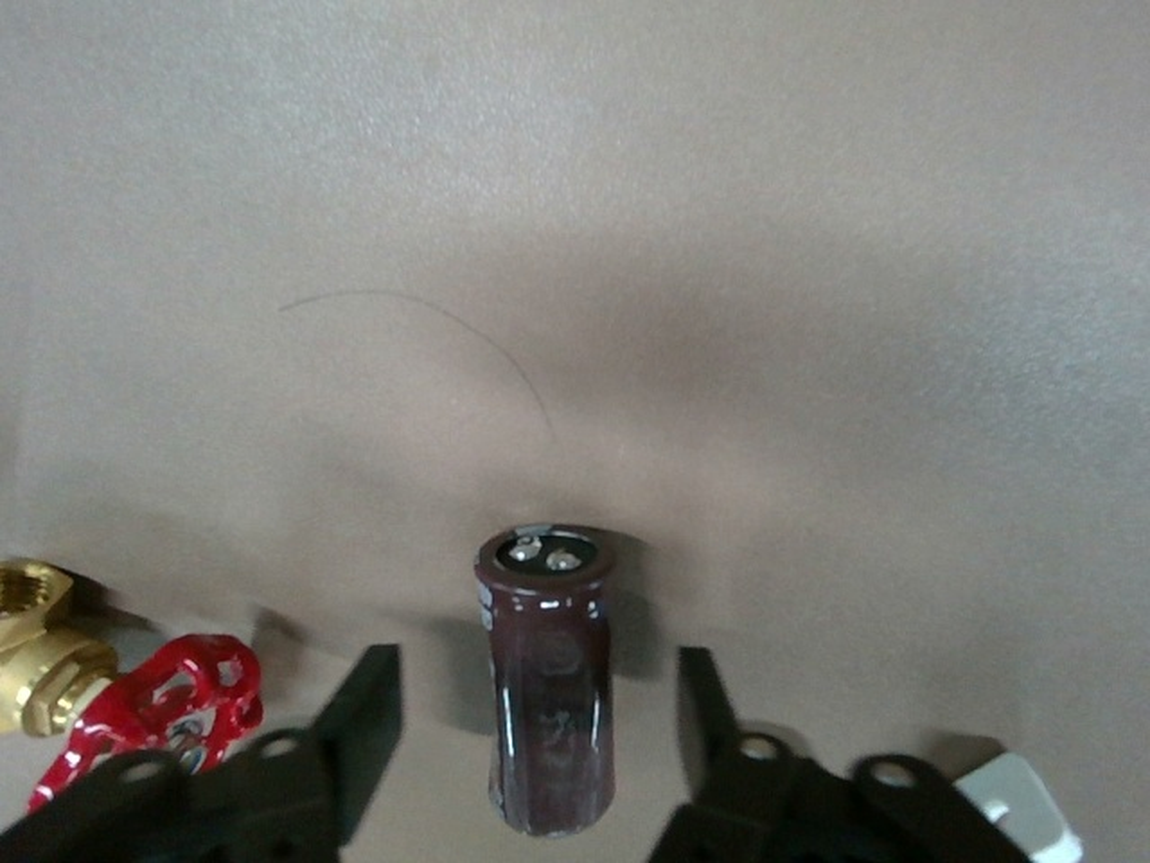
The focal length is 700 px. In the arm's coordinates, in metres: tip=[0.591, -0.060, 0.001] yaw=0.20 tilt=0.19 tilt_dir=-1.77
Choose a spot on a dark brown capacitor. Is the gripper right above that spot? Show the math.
Dark brown capacitor: pixel (548, 703)
Going straight down, the gripper lands at: (537, 702)
Error right in the picture ≈ 0.005 m
Error up in the picture ≈ 0.015 m
Picture right, in the arm's axes = (cos(yaw), sin(yaw)) = (cos(0.20), sin(0.20)) = (0.980, 0.199)
Picture up, in the arm's axes = (-sin(yaw), cos(yaw)) = (-0.199, 0.980)
Move = error right × picture right + error up × picture up = 0.005 × (0.980, 0.199) + 0.015 × (-0.199, 0.980) = (0.002, 0.016) m
Goal = tip + move = (0.591, -0.060) + (0.002, 0.016) = (0.593, -0.044) m
Distance to move = √(0.002² + 0.016²) = 0.016 m
Lined up (within 0.02 m)? 0.016 < 0.02, so yes
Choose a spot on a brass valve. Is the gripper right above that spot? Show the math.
Brass valve: pixel (45, 639)
Going straight down, the gripper lands at: (537, 702)
Error right in the picture ≈ -0.113 m
Error up in the picture ≈ 0.019 m
Picture right, in the arm's axes = (cos(yaw), sin(yaw)) = (cos(0.20), sin(0.20)) = (0.980, 0.199)
Picture up, in the arm's axes = (-sin(yaw), cos(yaw)) = (-0.199, 0.980)
Move = error right × picture right + error up × picture up = -0.113 × (0.980, 0.199) + 0.019 × (-0.199, 0.980) = (-0.115, -0.004) m
Goal = tip + move = (0.591, -0.060) + (-0.115, -0.004) = (0.476, -0.064) m
Distance to move = √((-0.115)² + (-0.004)²) = 0.115 m
Lined up (within 0.02 m)? 0.115 ≥ 0.02, so no
